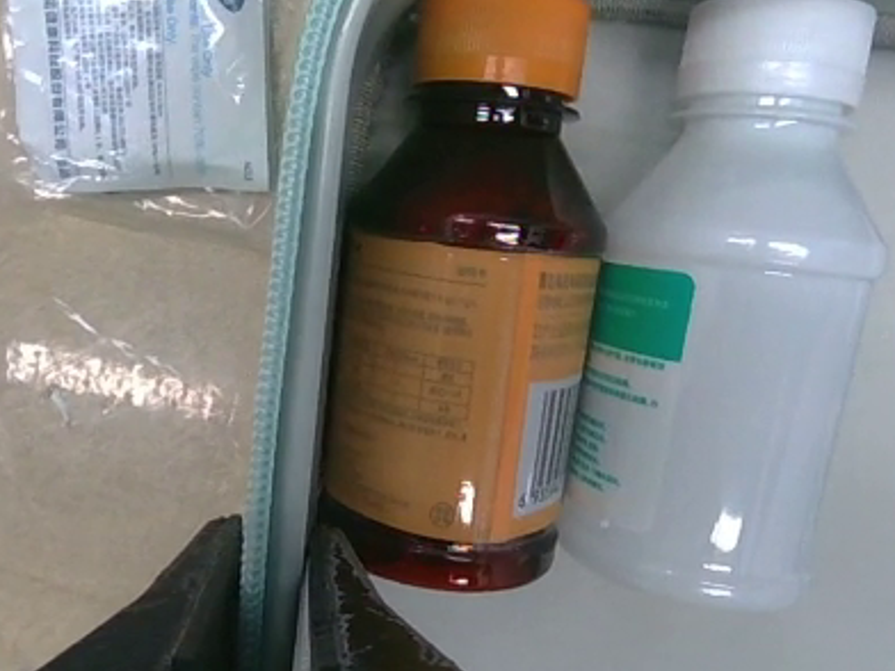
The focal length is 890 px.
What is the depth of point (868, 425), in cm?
18.2
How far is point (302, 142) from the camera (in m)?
0.11
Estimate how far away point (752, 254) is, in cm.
13.8
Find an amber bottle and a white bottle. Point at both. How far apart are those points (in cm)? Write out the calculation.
Amber bottle: at (473, 240), depth: about 13.9 cm
White bottle: at (747, 252), depth: about 13.8 cm
Gap across the image: about 4.3 cm
Depth gap = 13.9 - 13.8 = 0.1 cm
Distance = sqrt(gap across the image^2 + depth gap^2) = sqrt(4.3^2 + 0.1^2) = 4.3 cm
